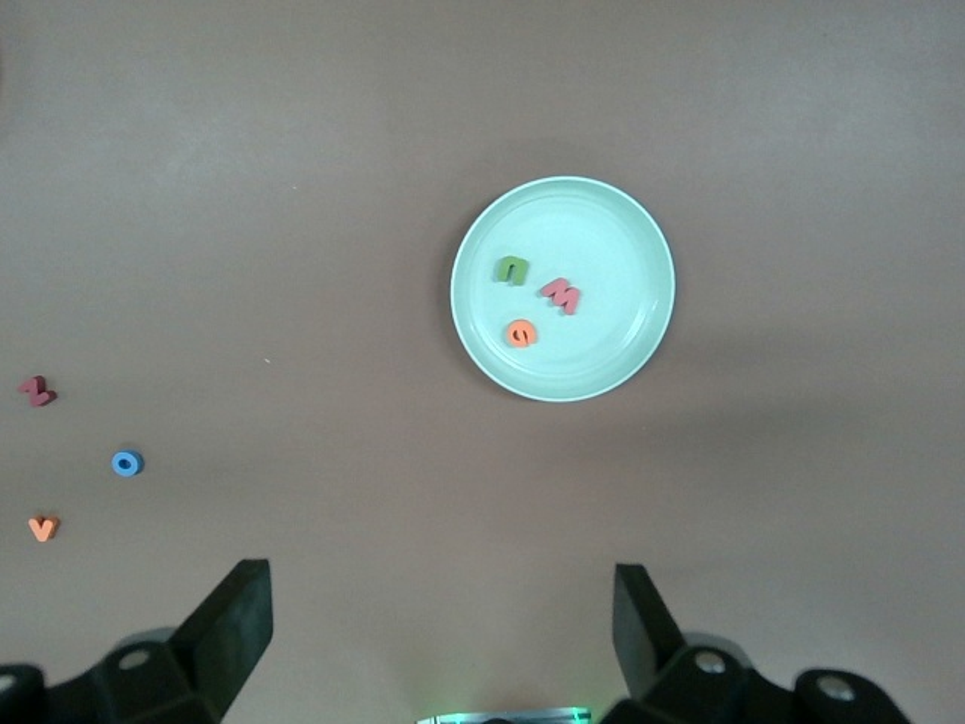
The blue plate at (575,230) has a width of 0.197 metres.
